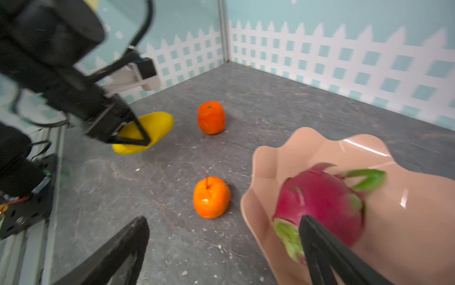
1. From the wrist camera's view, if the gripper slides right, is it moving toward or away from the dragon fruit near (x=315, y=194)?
toward
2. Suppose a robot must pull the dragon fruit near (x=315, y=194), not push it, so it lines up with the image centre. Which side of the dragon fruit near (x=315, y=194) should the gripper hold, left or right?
left
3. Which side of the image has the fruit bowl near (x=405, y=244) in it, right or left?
right
